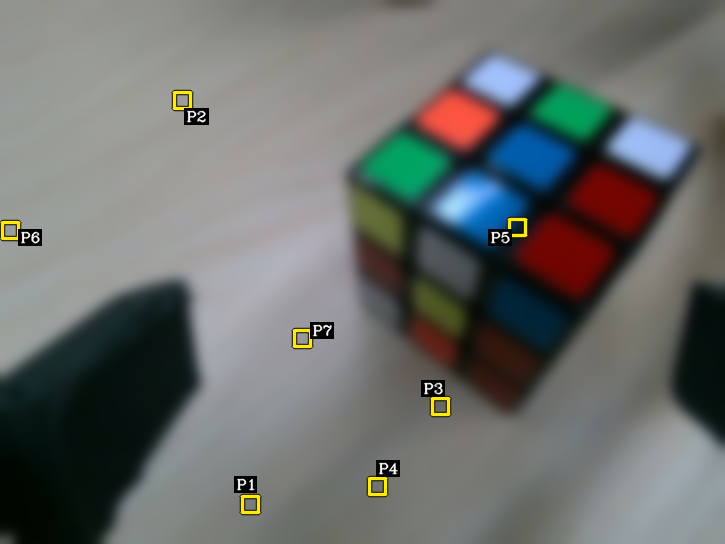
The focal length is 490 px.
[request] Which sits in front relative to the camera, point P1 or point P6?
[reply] Pretty sure it's point P1.
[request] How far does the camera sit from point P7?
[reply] 14.6cm, roughly.
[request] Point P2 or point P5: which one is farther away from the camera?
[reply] Point P2 is the more distant one.
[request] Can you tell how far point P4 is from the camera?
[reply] Maybe 12.3cm.
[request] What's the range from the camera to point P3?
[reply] Looks like 13.3cm.
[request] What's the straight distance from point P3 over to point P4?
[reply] About 2.6cm apart.
